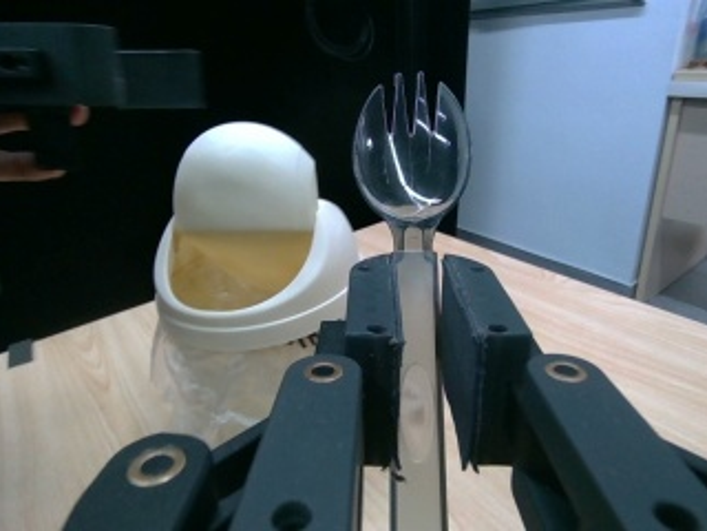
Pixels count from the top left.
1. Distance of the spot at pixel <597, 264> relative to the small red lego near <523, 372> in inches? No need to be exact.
not in view
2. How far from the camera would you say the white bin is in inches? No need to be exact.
13
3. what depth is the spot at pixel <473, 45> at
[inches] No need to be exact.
68
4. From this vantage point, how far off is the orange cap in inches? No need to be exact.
not in the image
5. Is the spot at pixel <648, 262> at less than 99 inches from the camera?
yes
